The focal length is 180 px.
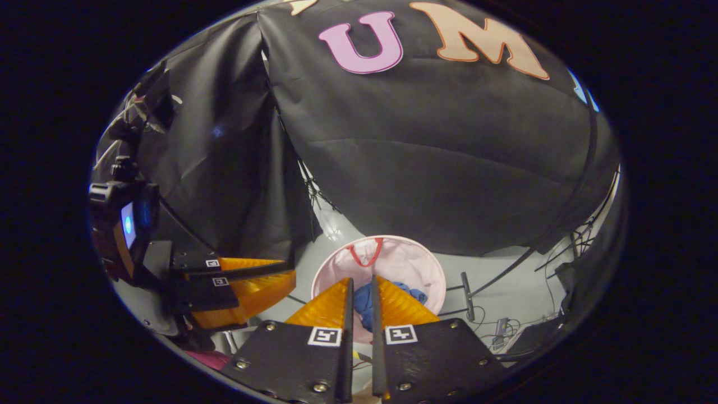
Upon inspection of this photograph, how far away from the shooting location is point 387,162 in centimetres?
61.5

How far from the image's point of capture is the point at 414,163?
568 millimetres

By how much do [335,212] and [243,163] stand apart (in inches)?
25.29

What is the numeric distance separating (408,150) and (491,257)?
0.838m

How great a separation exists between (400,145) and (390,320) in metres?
0.568

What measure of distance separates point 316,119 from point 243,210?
563mm

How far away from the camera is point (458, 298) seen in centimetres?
71.0

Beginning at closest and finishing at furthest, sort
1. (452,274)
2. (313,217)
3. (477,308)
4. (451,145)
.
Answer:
(451,145) < (477,308) < (452,274) < (313,217)

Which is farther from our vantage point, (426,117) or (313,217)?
(313,217)

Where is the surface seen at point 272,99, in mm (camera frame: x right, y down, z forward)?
(-399, -547, 590)

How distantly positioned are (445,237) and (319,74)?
0.933m

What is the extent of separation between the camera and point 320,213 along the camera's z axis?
110.9 centimetres

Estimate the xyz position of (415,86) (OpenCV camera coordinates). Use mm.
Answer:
(153, -387, 378)

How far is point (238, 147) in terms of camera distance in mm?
524

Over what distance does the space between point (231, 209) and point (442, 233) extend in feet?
3.133

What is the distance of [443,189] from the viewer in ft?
1.919

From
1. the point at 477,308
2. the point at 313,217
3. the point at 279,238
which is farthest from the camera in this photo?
the point at 313,217

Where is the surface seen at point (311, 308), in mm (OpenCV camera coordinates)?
(-31, 71, 90)

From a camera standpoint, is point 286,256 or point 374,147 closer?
point 374,147

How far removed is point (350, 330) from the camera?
2.74 inches

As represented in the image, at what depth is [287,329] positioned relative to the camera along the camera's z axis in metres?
0.059

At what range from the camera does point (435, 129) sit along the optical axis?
452mm

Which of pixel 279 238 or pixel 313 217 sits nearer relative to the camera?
pixel 279 238
